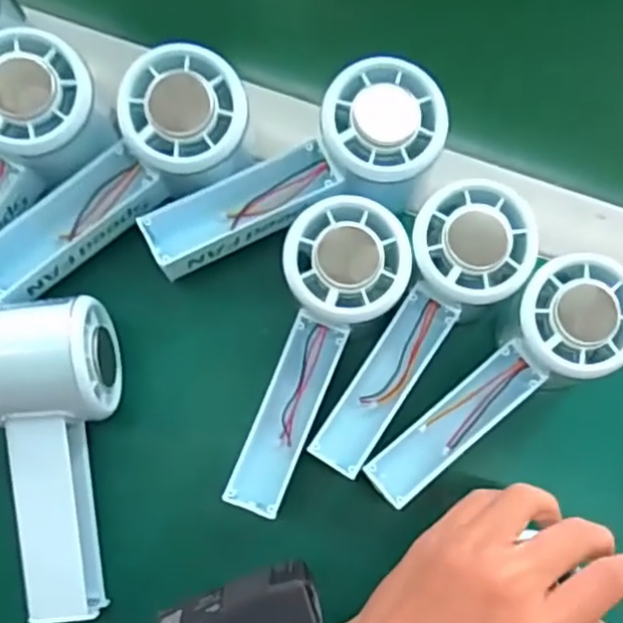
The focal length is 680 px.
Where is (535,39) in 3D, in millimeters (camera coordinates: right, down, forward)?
(356, -417, 1139)

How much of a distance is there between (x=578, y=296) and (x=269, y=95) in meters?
0.19

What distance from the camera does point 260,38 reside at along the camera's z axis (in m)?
1.15

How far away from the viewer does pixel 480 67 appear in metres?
1.18

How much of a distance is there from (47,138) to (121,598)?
223 mm

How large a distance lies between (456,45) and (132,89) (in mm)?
955

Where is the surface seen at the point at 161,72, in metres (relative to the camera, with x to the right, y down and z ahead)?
(-0.067, -0.105, 0.338)

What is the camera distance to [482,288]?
312mm

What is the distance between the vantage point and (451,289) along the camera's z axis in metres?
0.31

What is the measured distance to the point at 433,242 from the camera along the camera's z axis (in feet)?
1.05

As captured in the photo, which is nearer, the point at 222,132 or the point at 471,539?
the point at 471,539

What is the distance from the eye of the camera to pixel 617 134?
1.12 m

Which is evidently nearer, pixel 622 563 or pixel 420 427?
pixel 622 563

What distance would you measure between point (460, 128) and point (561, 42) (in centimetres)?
19.3

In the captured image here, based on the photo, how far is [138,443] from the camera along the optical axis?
0.35m

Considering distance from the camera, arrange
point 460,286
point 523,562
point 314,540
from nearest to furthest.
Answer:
point 523,562, point 460,286, point 314,540

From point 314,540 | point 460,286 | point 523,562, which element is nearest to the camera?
point 523,562

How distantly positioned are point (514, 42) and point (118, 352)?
100.2cm

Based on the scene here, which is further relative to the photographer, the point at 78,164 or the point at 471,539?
the point at 78,164

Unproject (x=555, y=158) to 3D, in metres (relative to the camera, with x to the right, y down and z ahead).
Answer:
(0.407, -0.246, 1.166)

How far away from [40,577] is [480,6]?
3.596 ft

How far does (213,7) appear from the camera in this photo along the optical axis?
111.8cm

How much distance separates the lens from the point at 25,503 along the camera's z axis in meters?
0.32
